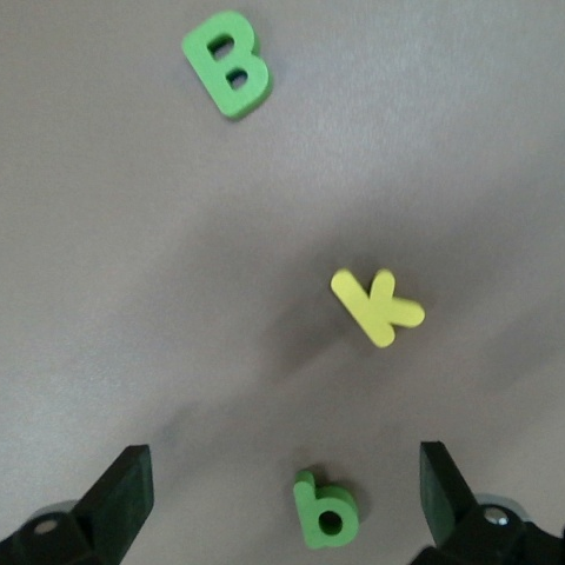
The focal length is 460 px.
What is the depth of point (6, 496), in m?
0.206
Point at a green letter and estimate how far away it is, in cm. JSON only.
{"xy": [226, 28], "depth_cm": 15.6}
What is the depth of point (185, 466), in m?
0.197
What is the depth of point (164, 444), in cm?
19.6
